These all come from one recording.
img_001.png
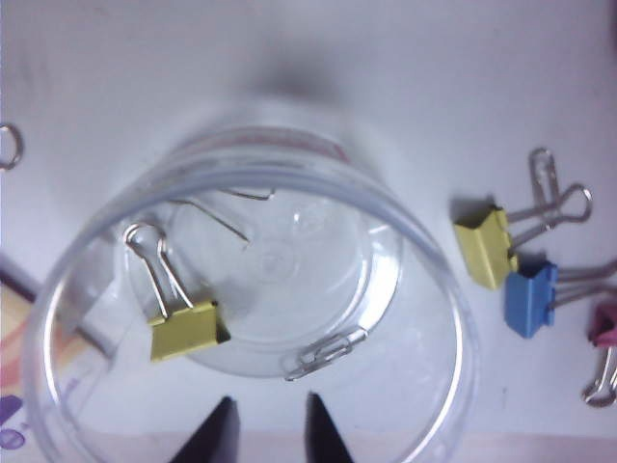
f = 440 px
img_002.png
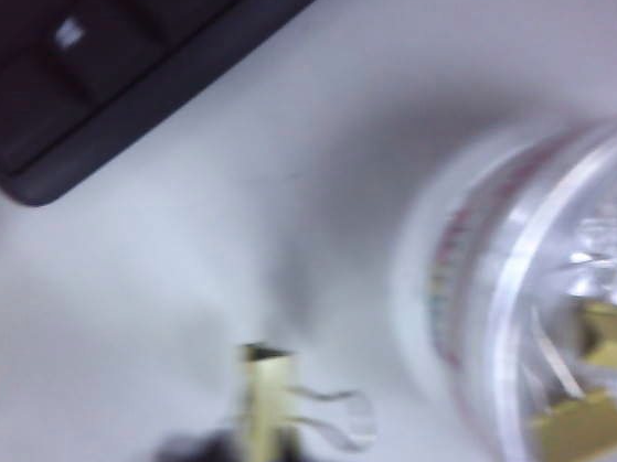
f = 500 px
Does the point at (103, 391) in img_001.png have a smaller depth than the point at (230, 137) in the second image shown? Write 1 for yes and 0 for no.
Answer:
0
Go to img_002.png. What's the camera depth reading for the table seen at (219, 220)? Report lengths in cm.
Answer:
14.4
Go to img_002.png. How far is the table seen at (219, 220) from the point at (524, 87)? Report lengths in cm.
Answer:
9.3
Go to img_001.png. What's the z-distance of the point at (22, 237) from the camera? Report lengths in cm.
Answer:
14.4
